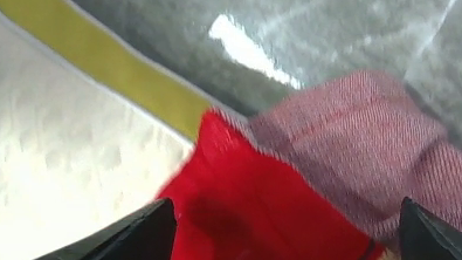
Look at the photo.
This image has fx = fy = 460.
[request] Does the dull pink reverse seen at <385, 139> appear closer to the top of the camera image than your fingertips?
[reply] yes
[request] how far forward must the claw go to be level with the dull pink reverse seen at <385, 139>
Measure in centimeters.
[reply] 1.8
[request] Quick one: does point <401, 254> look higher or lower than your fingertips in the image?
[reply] lower
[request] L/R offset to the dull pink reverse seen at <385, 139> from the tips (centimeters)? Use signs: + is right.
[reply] 3.2
